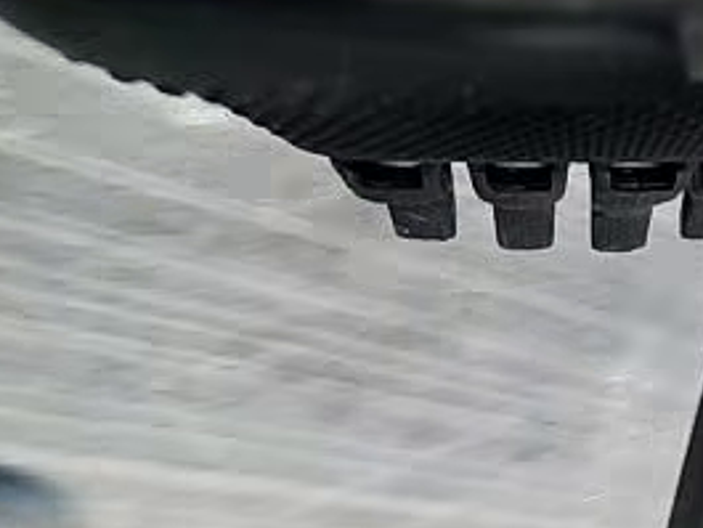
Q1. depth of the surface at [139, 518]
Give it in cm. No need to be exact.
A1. 65 centimeters or so.

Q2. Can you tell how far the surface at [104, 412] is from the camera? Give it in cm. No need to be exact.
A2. That's 64 centimeters.

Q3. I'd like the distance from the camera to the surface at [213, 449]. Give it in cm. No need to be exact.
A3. Looks like 66 centimeters.

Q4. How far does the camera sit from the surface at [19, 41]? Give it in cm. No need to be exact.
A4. I'd say 61 centimeters.

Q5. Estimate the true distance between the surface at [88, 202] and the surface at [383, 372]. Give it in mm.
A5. Just about 254 millimeters.

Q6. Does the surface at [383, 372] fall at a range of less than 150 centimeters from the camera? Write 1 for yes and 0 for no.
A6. 1

